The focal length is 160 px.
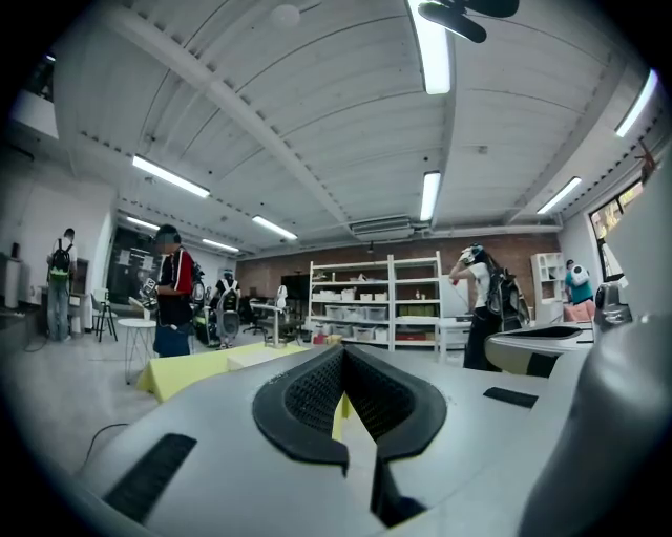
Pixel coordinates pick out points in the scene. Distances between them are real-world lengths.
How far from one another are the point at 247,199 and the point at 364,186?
2.263 meters

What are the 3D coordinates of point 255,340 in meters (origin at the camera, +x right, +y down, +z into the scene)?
(-2.065, 1.784, 3.353)

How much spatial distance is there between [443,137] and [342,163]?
1343 mm

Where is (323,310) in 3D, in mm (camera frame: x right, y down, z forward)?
(-454, 1155, 4004)

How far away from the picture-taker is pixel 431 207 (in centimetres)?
228.4

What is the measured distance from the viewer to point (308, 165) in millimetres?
2018

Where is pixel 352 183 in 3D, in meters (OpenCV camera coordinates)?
(0.175, -1.366, 2.414)

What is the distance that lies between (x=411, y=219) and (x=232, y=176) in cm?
365.4

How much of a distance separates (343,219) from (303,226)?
119.7 cm

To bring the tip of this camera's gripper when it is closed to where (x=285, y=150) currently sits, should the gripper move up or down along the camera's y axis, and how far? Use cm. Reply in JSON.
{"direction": "up", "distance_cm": 147.8}

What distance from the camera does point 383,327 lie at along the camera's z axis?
3210mm

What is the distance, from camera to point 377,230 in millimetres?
3437

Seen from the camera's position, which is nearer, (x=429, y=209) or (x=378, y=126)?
(x=378, y=126)

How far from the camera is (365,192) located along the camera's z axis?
2.644 m

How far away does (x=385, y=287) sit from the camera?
11.799ft

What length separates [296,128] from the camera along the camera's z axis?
4.699 feet

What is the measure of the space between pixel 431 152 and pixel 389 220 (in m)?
1.729

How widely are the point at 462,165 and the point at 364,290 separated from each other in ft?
10.165

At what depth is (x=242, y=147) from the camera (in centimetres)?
157.6

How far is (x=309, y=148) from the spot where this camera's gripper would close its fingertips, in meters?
2.290

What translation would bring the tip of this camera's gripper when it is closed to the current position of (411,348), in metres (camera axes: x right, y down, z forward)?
(1.379, 1.595, 2.711)

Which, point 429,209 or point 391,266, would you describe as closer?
point 429,209

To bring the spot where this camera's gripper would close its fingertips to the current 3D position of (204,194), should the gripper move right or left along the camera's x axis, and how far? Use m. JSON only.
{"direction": "left", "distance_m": 2.051}

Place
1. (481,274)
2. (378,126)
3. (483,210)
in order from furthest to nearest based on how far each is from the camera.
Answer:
(483,210)
(378,126)
(481,274)

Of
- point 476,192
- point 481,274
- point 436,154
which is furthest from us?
point 476,192

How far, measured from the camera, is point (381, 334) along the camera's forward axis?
121.70 inches
